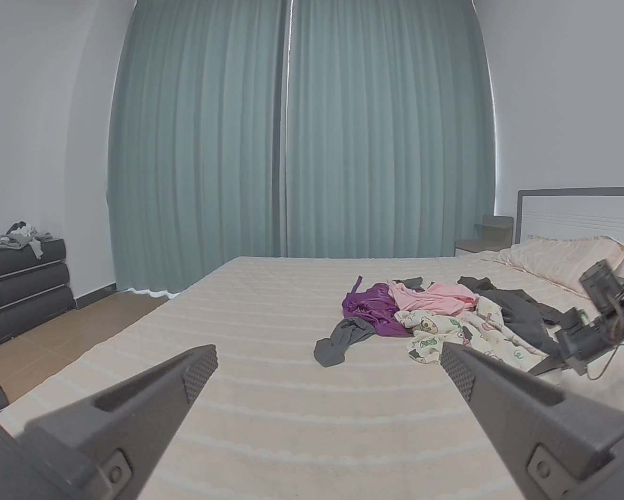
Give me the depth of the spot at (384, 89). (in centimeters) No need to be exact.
Approx. 156 cm
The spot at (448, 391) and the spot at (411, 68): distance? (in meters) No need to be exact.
Approx. 2.07 m
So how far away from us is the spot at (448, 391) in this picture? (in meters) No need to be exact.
Approx. 0.39 m
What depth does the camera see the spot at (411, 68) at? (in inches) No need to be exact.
Approx. 59 in
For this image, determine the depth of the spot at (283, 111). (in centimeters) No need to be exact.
Approx. 159 cm
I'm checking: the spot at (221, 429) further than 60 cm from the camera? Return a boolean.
False
